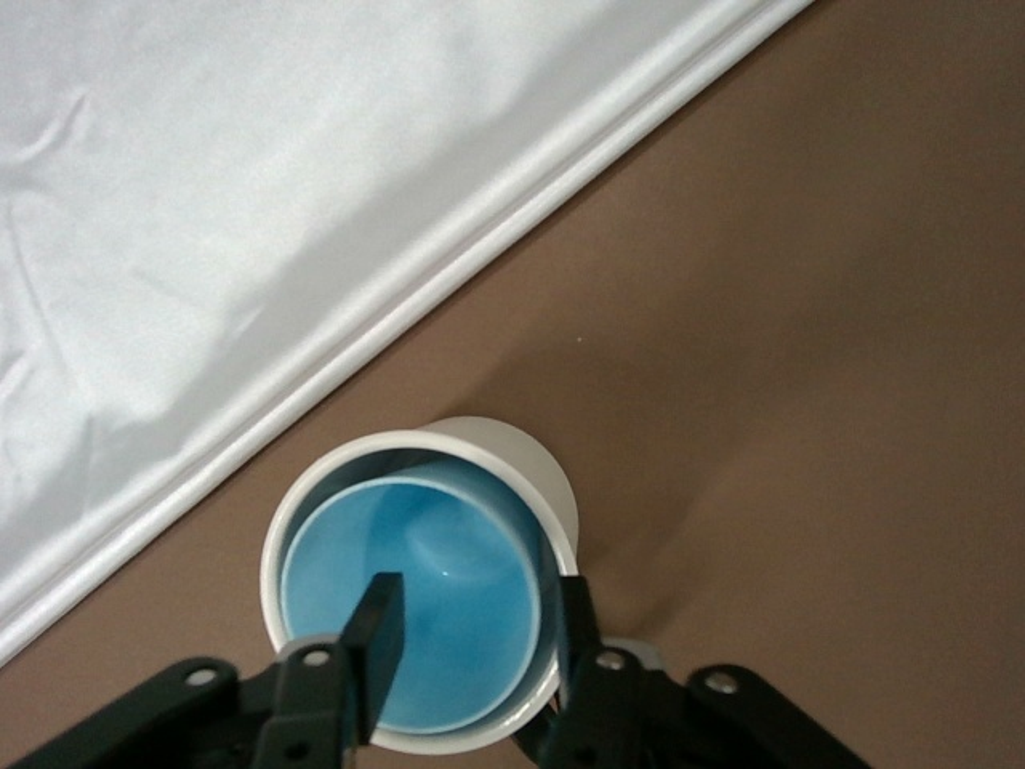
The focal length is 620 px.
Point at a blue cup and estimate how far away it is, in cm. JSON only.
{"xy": [439, 521], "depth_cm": 23.6}
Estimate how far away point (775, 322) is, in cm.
23.3
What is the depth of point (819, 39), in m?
0.23
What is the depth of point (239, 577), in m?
0.27
